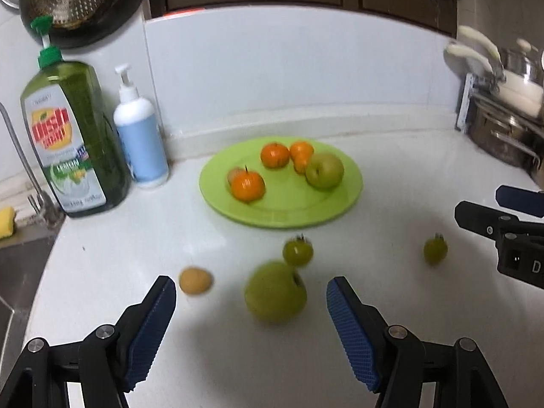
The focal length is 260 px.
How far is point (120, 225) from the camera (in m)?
0.317
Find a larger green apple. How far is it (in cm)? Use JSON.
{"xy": [276, 292], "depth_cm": 18.2}
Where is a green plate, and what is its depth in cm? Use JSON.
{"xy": [284, 213], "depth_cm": 29.7}
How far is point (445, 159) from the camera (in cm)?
40.3
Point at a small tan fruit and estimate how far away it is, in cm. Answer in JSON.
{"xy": [195, 280], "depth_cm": 22.0}
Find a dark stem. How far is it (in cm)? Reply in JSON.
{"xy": [300, 239], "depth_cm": 24.3}
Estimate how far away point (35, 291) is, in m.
0.241
